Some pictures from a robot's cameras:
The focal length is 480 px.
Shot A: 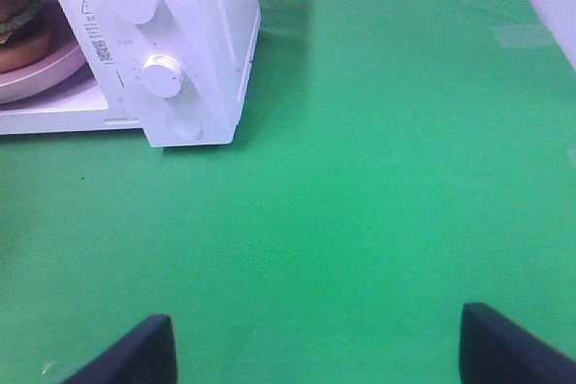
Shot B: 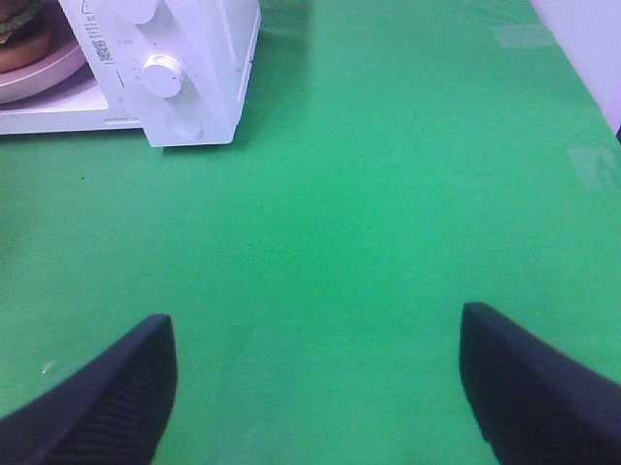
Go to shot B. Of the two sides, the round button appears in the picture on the left.
